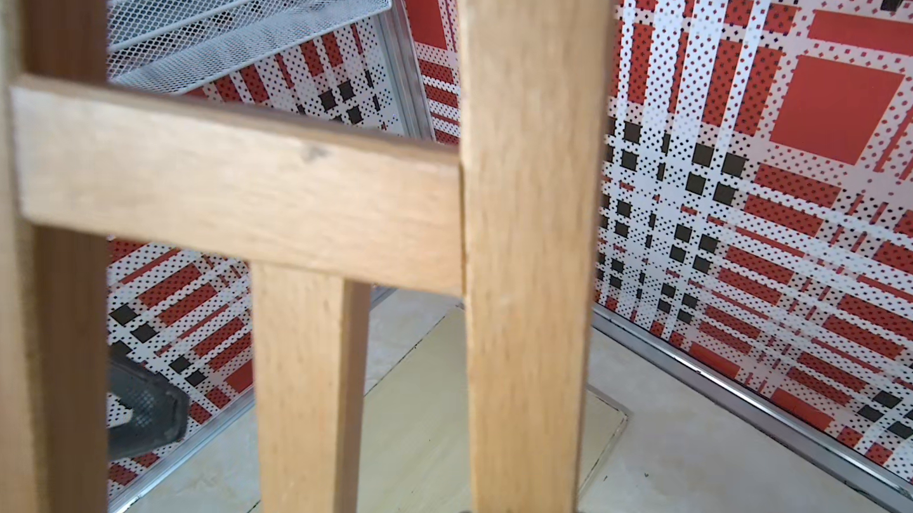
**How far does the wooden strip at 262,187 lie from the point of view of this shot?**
Close to 6.2 cm.

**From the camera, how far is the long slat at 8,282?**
Roughly 6.6 cm from the viewpoint.

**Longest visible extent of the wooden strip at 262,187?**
I'd say 6.6 cm.

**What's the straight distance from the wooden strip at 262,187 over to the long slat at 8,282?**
Roughly 4.4 cm in a straight line.

